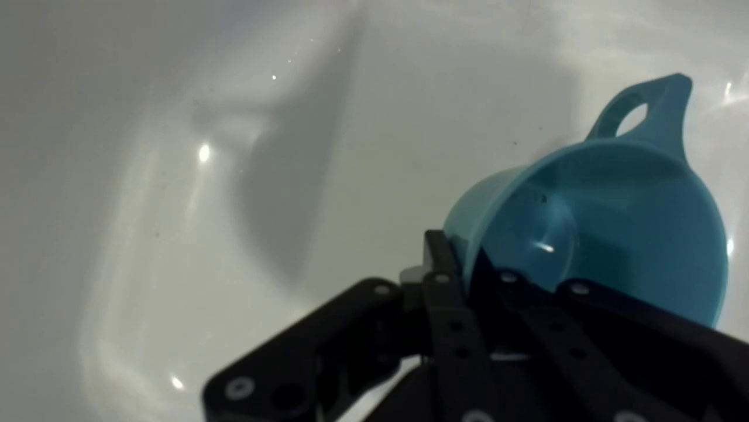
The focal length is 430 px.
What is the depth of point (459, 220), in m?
0.160
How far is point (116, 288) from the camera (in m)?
0.261
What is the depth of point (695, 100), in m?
0.268
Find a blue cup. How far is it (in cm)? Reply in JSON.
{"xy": [614, 217], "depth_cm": 18.5}
